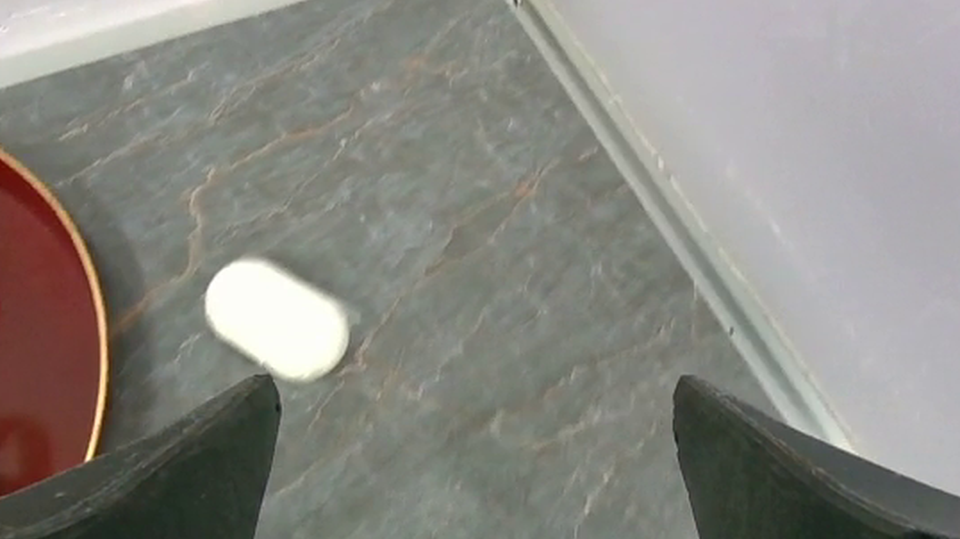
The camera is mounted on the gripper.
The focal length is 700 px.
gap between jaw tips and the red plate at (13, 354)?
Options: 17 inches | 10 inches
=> 10 inches
